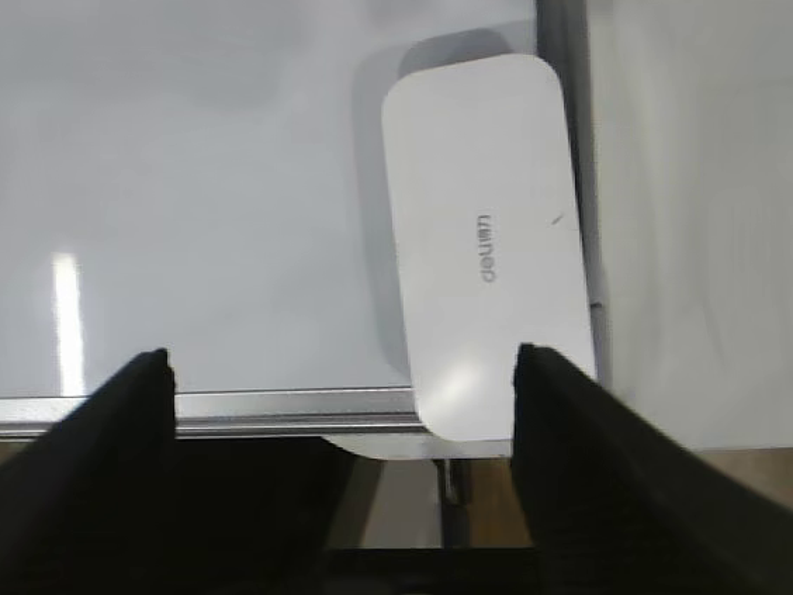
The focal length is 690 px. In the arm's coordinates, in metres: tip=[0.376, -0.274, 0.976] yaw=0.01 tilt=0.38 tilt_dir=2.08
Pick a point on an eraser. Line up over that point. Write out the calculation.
Eraser: at (487, 238)
Where the gripper would land: (398, 288)
Offset right in the image ≈ 0.029 m
Offset up in the image ≈ 0.018 m
Image right, in the arm's axes = (cos(yaw), sin(yaw)) = (cos(0.01), sin(0.01)) = (1.000, 0.010)
Image up, in the arm's axes = (-sin(yaw), cos(yaw)) = (-0.010, 1.000)
Move = offset right × image right + offset up × image up = 0.029 × (1.000, 0.010) + 0.018 × (-0.010, 1.000) = (0.029, 0.018) m
New position = tip + move = (0.376, -0.274) + (0.029, 0.018) = (0.405, -0.256) m
Length of the move = √(0.029² + 0.018²) = 0.034 m
Already lined up (within 0.02 m)? 0.034 ≥ 0.02, so no
